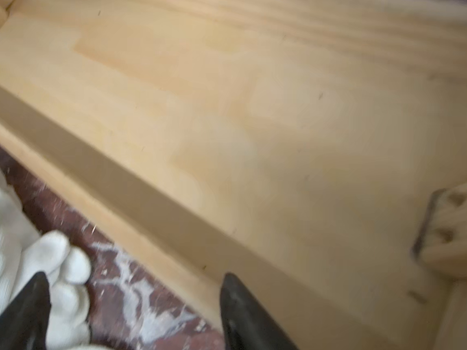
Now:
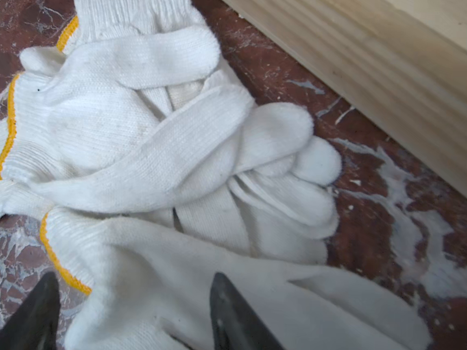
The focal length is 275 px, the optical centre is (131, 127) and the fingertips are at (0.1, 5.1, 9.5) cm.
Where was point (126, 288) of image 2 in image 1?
out of view
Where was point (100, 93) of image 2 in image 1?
out of view
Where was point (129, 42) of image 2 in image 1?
out of view
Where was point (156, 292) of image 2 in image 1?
out of view
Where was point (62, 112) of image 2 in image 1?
out of view
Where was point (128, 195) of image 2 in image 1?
out of view
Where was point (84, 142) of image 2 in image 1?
out of view
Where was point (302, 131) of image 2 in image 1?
[60, 251]
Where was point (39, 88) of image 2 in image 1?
out of view
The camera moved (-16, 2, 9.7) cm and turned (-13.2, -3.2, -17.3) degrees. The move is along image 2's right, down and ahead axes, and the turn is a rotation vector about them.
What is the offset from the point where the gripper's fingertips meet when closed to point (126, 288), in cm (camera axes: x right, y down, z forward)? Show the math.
Match in image 1: out of view, so can't triangulate
Depth by eye ≈ 12.4 cm
Right of the camera ≈ -0.2 cm
Down from the camera ≈ 6.8 cm
From the fingertips = (right, down, depth) - fingertips = (-0.2, 6.8, 12.4) - (0.1, 5.1, 9.5) = (-0.3, 1.7, 2.9) cm
Between the fingers? no
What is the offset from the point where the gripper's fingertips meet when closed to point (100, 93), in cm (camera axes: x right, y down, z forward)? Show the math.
Match in image 1: out of view, so can't triangulate
Depth by eye ≈ 14.4 cm
Right of the camera = (x - centre x) · depth / focal length = (100 - 131) · 14.4 / 275 = -1.6 cm
Down from the camera = (y - centre y) · depth / focal length = (93 - 127) · 14.4 / 275 = -1.8 cm
From the fingertips = (right, down, depth) - fingertips = (-1.6, -1.8, 14.4) - (0.1, 5.1, 9.5) = (-1.7, -6.9, 4.9) cm
Between the fingers? no
